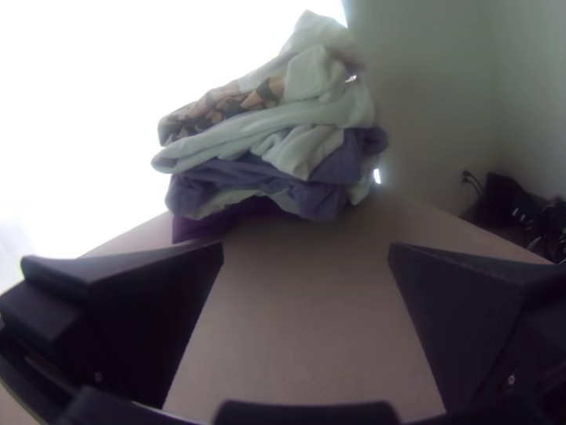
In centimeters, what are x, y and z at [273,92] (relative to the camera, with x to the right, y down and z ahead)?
(-1.2, -12.8, 27.1)

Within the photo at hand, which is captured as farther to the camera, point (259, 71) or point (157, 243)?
point (157, 243)

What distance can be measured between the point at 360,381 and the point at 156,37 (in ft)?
2.738

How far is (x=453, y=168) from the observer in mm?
1071

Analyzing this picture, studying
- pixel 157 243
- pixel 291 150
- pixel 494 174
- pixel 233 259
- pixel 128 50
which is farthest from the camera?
pixel 494 174

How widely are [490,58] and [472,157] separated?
0.527 meters

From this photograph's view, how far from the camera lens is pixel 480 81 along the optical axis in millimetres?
893

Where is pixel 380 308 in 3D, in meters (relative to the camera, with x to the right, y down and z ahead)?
(0.078, 0.082, 0.205)

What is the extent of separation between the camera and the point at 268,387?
17.5cm

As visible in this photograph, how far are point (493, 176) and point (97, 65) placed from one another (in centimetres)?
181.5

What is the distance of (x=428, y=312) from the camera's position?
7.5 cm

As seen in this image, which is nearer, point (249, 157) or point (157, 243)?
point (249, 157)

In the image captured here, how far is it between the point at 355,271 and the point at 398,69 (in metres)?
0.823

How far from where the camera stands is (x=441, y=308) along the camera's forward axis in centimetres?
6.8

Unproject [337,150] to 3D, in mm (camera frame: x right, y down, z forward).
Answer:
(54, -61, 260)

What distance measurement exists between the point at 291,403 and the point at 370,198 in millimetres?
267

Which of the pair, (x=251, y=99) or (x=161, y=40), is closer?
(x=251, y=99)

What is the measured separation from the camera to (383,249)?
261 millimetres

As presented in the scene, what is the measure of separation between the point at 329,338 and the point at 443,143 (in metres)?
1.091

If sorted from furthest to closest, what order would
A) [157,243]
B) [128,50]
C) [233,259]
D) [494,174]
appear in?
[494,174]
[128,50]
[157,243]
[233,259]

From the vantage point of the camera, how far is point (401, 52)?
74.5 centimetres

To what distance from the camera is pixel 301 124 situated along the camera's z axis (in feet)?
0.844

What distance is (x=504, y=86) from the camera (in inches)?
35.01
